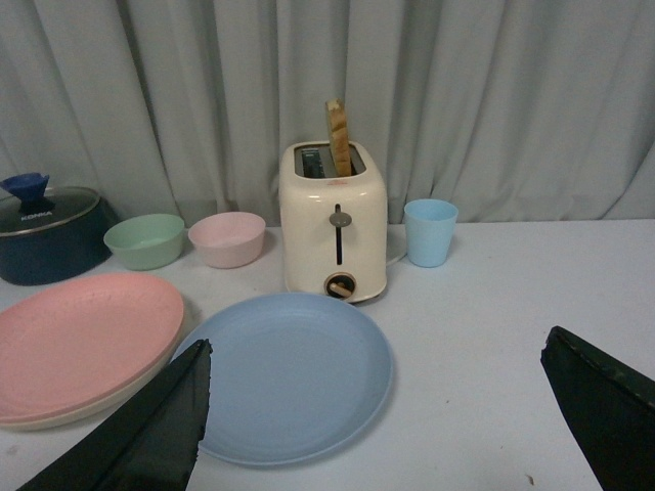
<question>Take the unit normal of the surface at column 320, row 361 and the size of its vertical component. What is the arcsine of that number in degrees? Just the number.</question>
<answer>89</answer>
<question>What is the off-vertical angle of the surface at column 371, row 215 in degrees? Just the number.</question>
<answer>7</answer>
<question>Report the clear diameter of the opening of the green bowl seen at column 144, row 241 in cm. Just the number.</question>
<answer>11</answer>
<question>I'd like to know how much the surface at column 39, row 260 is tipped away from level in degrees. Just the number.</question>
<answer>85</answer>
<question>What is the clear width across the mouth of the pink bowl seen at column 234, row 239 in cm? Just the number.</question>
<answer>10</answer>
